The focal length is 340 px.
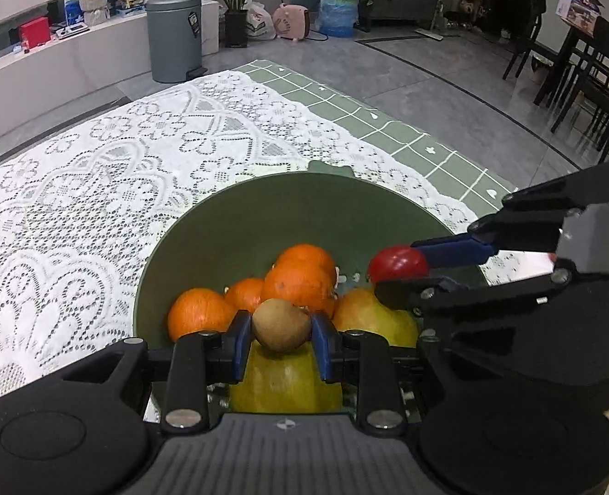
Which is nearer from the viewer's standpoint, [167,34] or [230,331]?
[230,331]

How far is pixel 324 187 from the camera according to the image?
0.233 meters

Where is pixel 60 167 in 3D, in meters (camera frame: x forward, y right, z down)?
(0.325, -0.289, -0.094)

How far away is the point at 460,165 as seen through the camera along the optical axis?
1.351 ft

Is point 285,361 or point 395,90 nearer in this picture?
point 285,361

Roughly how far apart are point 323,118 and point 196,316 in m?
0.355

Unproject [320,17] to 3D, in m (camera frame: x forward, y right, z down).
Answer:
(1.999, 0.136, -1.596)

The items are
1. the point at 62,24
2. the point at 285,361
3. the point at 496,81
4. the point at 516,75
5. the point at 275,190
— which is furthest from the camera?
the point at 516,75

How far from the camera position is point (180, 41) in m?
1.221

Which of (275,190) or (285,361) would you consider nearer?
(285,361)

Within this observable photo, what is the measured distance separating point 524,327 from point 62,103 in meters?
1.728

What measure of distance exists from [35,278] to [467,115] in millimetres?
1821

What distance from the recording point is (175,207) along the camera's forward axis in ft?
0.990

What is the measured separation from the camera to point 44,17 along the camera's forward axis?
3.054ft

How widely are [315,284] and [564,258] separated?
0.126 metres

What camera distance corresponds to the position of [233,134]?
38.9 cm

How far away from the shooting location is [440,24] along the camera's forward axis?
9.330 feet

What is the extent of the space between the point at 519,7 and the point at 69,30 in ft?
16.837

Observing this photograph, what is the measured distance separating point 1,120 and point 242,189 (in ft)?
5.109

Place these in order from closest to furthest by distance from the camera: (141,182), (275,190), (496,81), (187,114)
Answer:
(275,190) < (141,182) < (187,114) < (496,81)

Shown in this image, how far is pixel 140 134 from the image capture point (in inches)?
14.85

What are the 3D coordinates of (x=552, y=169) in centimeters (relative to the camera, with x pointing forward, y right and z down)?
(135.4, 125.4, -37.4)

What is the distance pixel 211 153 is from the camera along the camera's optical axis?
36.3cm
